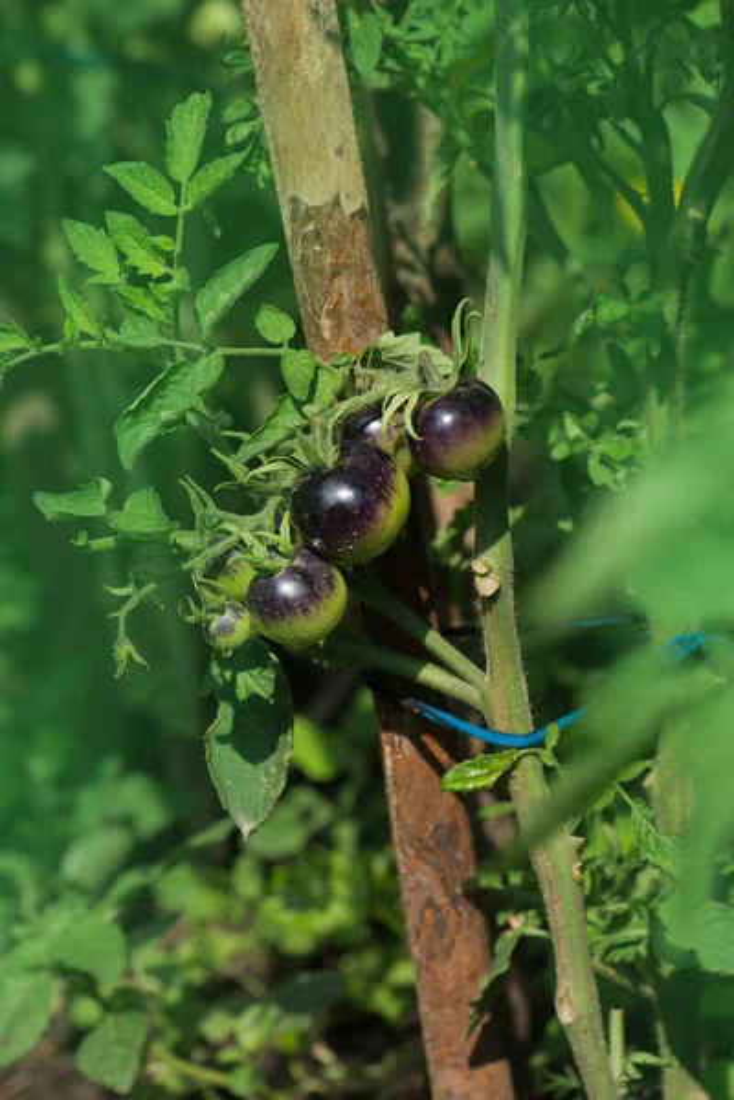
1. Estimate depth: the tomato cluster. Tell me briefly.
Measured from the camera, the tomato cluster is 33.4 inches away.
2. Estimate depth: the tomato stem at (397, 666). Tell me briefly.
Measured from the camera, the tomato stem at (397, 666) is 36.3 inches away.
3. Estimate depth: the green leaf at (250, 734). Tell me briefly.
Measured from the camera, the green leaf at (250, 734) is 37.2 inches away.
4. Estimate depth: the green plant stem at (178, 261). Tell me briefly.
Measured from the camera, the green plant stem at (178, 261) is 35.3 inches away.
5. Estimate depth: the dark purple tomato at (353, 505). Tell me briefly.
Measured from the camera, the dark purple tomato at (353, 505) is 33.3 inches away.
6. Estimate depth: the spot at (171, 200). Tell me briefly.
Measured from the camera, the spot at (171, 200) is 35.5 inches away.
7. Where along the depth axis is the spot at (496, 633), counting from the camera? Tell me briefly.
Seen from the camera, the spot at (496, 633) lies at a depth of 35.7 inches.
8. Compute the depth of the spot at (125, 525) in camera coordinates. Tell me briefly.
In this image, the depth of the spot at (125, 525) is roughly 34.9 inches.
